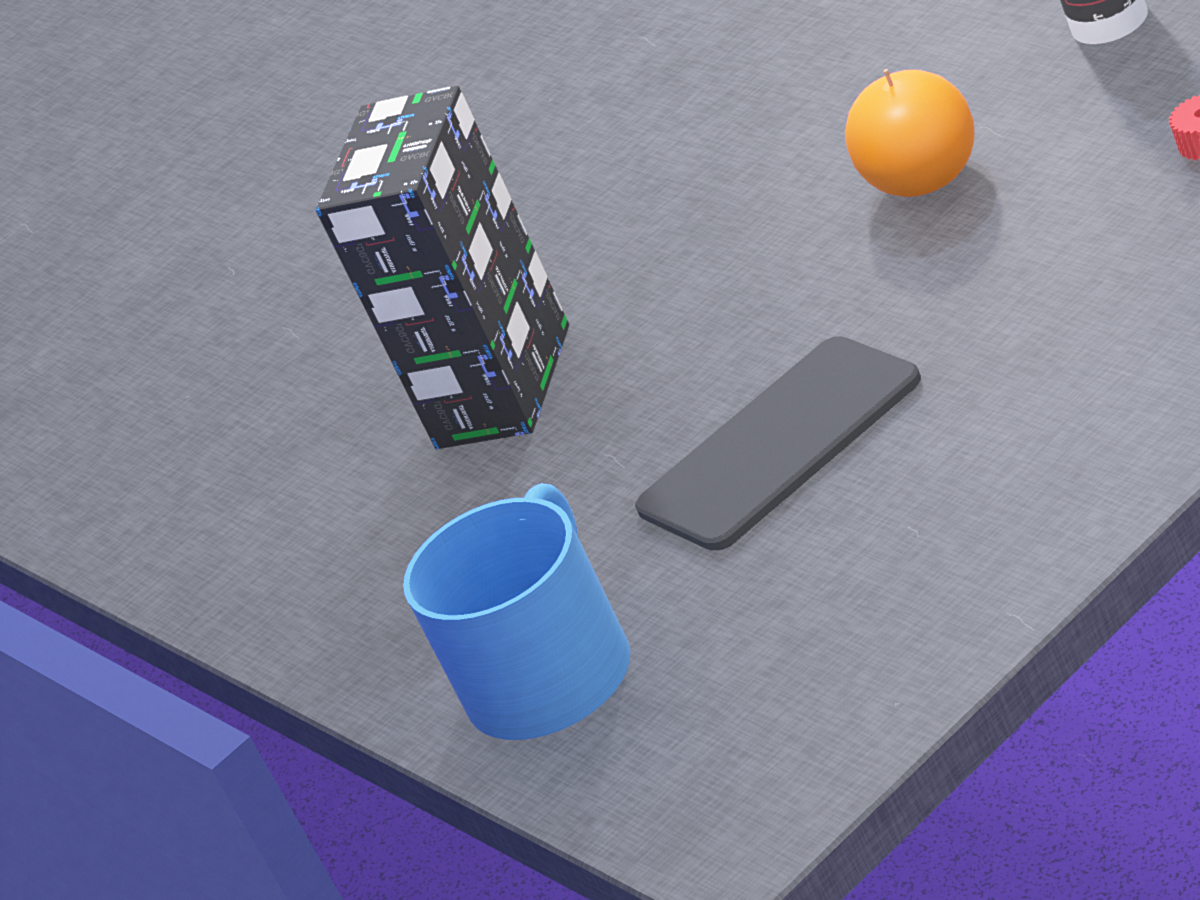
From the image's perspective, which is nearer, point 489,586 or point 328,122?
point 489,586

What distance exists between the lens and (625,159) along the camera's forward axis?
7.315ft

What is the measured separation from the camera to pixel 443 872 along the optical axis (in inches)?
111.03

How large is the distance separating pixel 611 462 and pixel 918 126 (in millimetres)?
250

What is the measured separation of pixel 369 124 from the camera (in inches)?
79.52

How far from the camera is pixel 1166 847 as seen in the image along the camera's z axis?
256.1cm

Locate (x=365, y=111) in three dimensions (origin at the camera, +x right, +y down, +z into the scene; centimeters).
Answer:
(-12.6, -18.2, 203.3)

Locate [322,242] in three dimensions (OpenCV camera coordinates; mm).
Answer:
(-168, -125, 2284)

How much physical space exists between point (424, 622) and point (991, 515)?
0.920 ft

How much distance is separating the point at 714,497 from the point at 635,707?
0.474 feet

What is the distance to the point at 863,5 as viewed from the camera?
89.30 inches

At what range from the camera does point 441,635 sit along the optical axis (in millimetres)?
1807

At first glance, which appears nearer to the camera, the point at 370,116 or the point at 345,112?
the point at 370,116

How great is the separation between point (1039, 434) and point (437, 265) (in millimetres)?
332

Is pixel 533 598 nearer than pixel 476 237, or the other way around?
pixel 533 598

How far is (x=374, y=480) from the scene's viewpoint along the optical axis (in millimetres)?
2061

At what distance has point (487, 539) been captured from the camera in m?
1.866
